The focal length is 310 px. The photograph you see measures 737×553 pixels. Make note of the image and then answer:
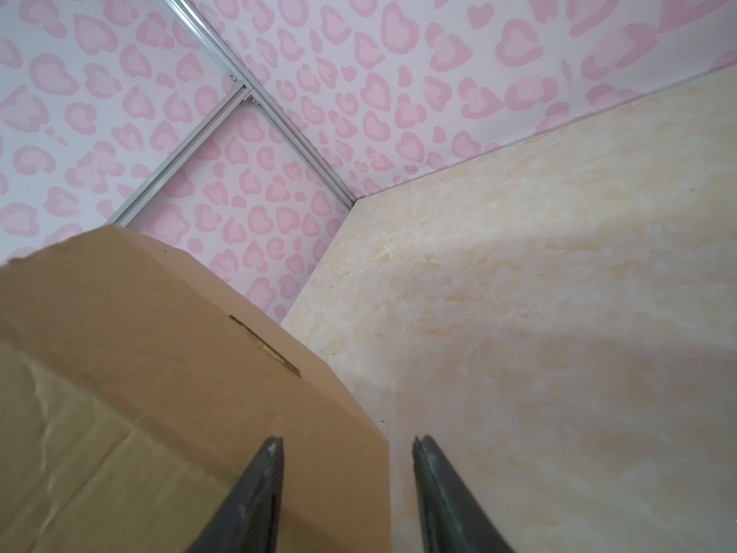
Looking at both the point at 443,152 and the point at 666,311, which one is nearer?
the point at 666,311

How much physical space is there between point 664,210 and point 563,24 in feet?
0.902

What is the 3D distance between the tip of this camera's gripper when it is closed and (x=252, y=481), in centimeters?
3.0

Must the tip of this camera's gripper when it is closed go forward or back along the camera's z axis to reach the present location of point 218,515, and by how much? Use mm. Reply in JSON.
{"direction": "back", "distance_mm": 32}

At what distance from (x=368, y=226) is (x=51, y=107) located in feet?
2.177

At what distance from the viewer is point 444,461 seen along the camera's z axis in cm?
8.3

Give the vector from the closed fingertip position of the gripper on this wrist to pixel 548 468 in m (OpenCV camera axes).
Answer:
(0.149, 0.091, 0.161)

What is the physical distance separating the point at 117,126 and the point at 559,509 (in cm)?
89.1

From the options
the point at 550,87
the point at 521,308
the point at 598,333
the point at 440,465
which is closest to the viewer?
the point at 440,465

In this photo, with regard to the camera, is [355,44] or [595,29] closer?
[595,29]

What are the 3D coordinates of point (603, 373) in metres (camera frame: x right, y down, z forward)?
(0.192, 0.075, 0.270)

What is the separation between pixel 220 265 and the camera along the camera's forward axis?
0.742m

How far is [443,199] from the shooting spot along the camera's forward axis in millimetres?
588

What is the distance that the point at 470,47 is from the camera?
498mm

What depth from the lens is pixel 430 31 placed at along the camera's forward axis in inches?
19.92

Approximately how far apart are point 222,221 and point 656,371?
78.7 cm

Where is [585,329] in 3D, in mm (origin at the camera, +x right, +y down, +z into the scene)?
(197, 46, 299)

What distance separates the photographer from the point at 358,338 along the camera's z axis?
510 mm

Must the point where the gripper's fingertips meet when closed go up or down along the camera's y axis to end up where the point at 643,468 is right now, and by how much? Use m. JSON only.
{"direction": "down", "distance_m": 0.071}

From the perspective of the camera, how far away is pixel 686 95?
15.11 inches

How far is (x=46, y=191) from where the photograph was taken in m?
0.546

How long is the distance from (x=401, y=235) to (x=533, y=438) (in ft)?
1.324

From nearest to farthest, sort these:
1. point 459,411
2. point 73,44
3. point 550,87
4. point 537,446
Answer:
point 537,446
point 459,411
point 550,87
point 73,44

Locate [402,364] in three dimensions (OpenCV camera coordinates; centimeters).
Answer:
(4.3, 11.0, 41.3)

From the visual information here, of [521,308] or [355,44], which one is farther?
[355,44]

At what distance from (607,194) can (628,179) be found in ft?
0.074

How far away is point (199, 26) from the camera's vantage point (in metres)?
0.682
